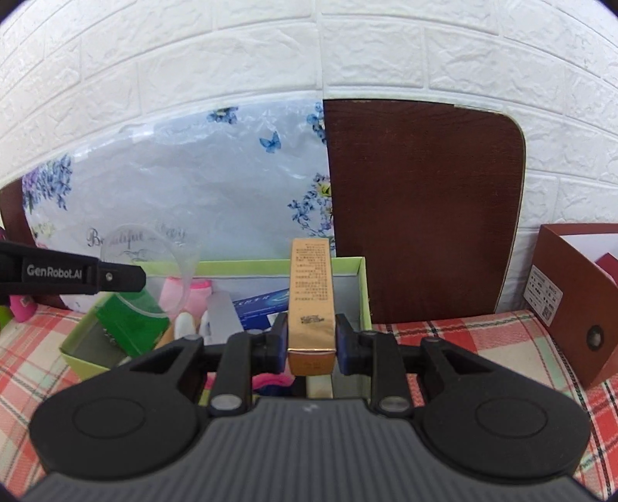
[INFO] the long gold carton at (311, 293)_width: 2.1 cm.
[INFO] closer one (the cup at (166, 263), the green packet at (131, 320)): The green packet.
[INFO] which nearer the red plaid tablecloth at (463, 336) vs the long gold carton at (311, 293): The long gold carton.
